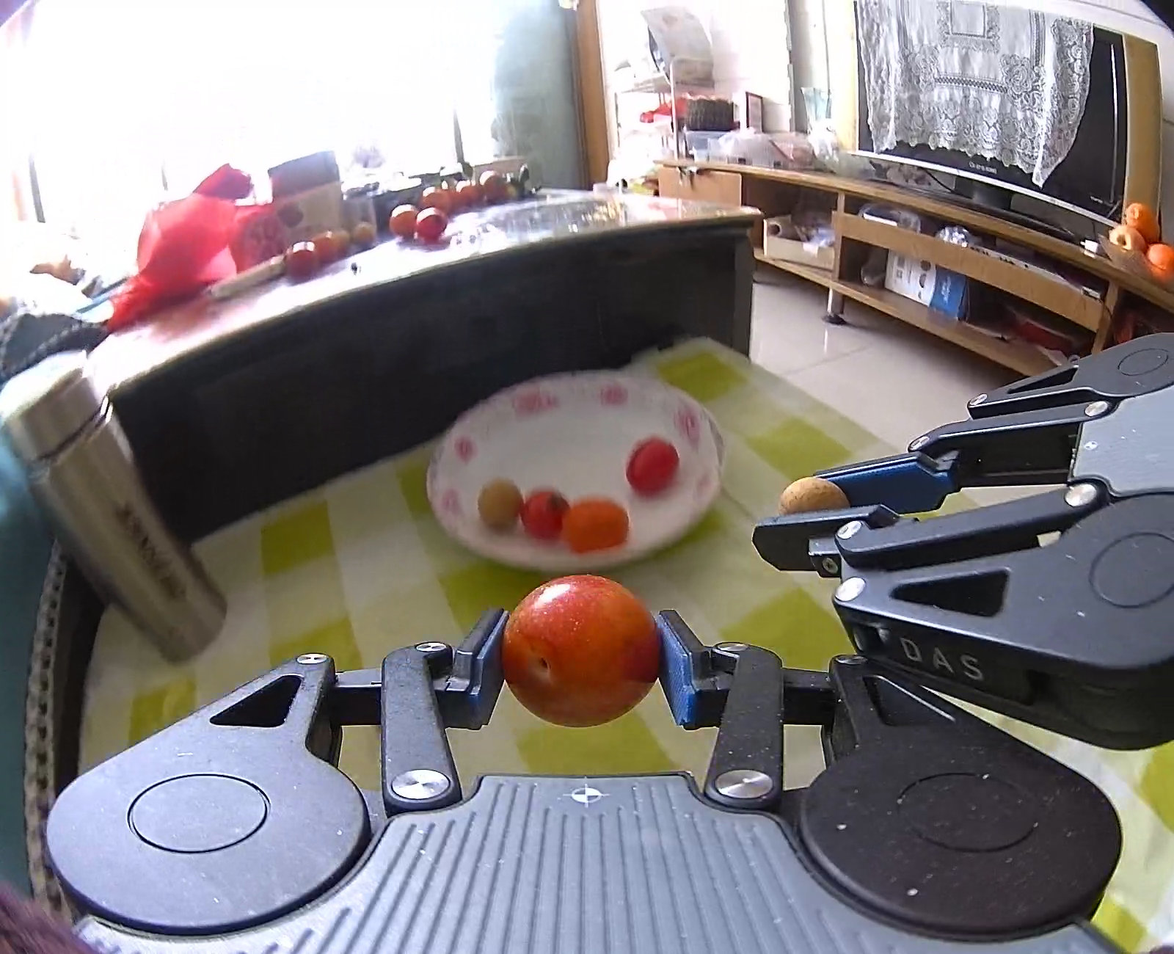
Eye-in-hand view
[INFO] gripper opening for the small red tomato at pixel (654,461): 2.8 cm
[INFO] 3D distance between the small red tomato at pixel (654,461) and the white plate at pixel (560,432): 8.7 cm
